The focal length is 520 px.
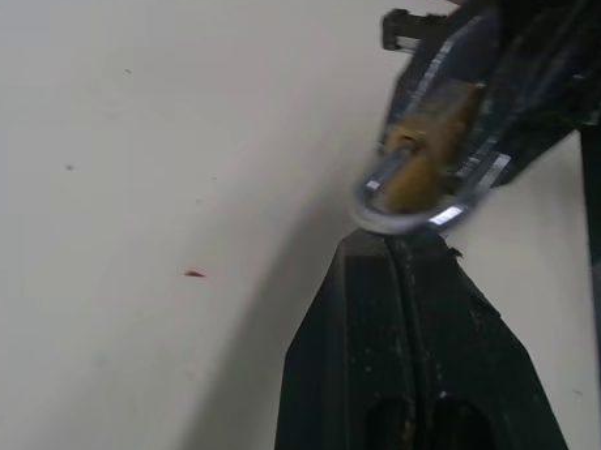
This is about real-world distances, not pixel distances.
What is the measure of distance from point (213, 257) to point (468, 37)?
0.122 m

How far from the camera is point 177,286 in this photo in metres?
0.185

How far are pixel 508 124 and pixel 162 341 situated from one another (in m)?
0.125

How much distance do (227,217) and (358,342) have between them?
0.157m

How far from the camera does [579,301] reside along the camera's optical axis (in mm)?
228

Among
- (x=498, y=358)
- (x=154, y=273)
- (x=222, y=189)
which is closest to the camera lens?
(x=498, y=358)

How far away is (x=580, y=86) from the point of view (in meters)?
0.106

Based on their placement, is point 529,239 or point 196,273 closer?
point 196,273

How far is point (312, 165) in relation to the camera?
9.88 inches

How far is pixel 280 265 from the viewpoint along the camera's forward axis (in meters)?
0.202

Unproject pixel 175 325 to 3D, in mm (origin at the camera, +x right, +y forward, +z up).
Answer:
(-40, 174, -33)

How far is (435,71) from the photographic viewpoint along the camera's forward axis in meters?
0.111

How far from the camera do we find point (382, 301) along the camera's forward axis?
0.225 feet

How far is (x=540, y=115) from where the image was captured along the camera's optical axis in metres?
0.099

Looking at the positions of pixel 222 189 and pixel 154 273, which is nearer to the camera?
pixel 154 273

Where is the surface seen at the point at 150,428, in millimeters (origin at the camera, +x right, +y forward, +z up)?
(-41, 149, -57)

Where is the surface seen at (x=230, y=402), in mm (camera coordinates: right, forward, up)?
(-21, 159, -53)

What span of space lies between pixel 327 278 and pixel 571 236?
0.232 meters

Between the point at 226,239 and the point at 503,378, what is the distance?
0.155 m

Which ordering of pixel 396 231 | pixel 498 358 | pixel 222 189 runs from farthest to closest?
pixel 222 189 → pixel 396 231 → pixel 498 358

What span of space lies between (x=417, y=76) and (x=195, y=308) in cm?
11.1

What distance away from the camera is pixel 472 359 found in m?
0.062

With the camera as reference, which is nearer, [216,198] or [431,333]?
[431,333]
